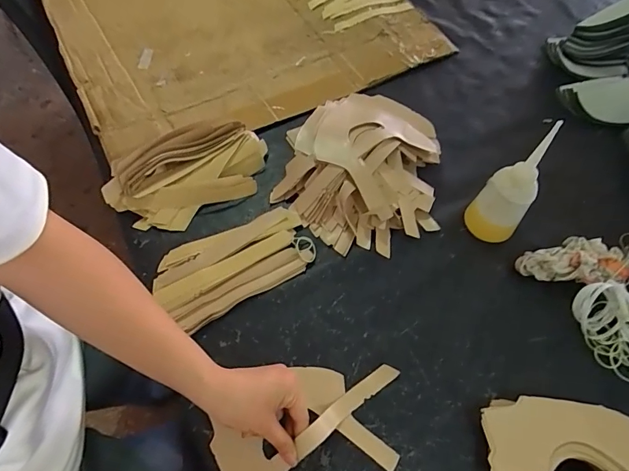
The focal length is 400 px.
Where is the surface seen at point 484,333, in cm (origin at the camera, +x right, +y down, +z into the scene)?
(20.6, 11.9, 47.5)

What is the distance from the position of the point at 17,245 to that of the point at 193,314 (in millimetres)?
200

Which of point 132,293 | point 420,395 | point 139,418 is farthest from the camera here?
point 139,418

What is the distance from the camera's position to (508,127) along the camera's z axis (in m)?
0.66

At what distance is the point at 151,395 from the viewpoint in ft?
2.72

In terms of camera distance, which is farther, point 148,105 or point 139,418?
point 139,418

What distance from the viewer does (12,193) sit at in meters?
0.30

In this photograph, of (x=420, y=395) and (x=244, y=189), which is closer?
(x=420, y=395)

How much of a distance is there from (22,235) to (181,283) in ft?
0.66

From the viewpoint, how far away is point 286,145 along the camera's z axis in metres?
0.63

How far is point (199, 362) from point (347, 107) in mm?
419

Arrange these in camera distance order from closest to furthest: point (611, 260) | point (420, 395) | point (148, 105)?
1. point (420, 395)
2. point (611, 260)
3. point (148, 105)

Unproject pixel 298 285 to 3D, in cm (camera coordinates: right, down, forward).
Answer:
(-2.0, 6.3, 50.7)

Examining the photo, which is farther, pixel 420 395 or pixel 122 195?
pixel 122 195

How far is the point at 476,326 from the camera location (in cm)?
48.0

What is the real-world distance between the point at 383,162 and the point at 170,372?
360 mm

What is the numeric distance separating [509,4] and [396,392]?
845 millimetres

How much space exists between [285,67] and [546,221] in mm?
492

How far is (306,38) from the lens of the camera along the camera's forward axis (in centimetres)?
73.5

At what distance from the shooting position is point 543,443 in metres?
0.40

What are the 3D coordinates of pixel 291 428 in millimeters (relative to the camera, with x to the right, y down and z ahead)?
(-22, 195, 406)

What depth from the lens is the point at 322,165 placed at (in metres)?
0.54

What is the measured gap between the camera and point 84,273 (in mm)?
352
